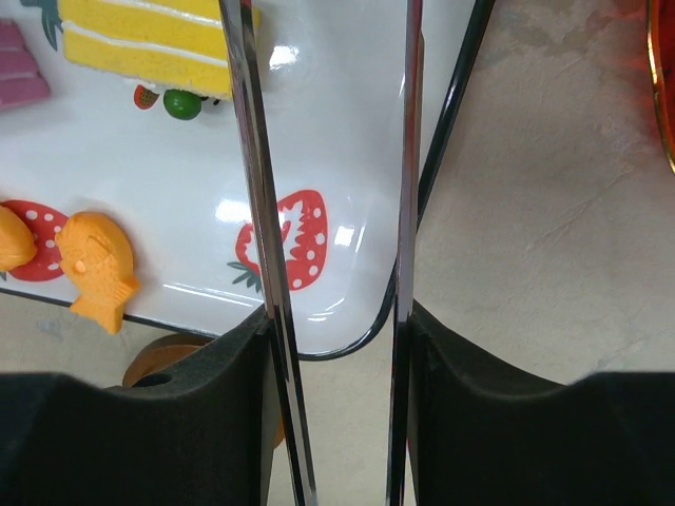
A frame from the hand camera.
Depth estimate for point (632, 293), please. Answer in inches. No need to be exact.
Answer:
About 8 in.
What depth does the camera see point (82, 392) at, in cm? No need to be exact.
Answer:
About 4 cm.
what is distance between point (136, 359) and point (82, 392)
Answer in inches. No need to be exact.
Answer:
About 10 in.
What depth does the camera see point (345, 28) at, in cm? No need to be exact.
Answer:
About 16 cm.
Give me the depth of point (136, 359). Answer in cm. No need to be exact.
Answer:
About 25 cm.
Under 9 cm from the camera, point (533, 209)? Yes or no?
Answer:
No.
